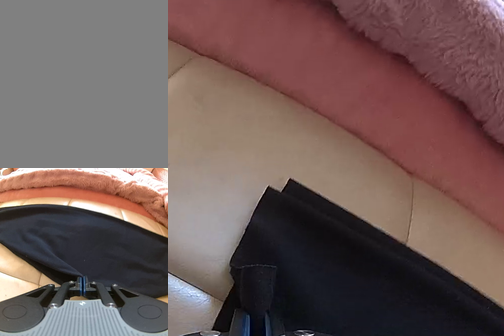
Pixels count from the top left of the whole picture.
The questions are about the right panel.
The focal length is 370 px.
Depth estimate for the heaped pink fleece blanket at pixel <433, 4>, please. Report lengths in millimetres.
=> About 298mm.
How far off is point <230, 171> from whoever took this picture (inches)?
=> About 8.8in from the camera.
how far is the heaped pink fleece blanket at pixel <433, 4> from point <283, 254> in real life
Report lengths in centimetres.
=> Estimated: 24.6cm.
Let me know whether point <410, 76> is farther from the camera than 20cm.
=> Yes
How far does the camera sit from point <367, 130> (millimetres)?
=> Roughly 312mm.
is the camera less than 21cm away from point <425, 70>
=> No
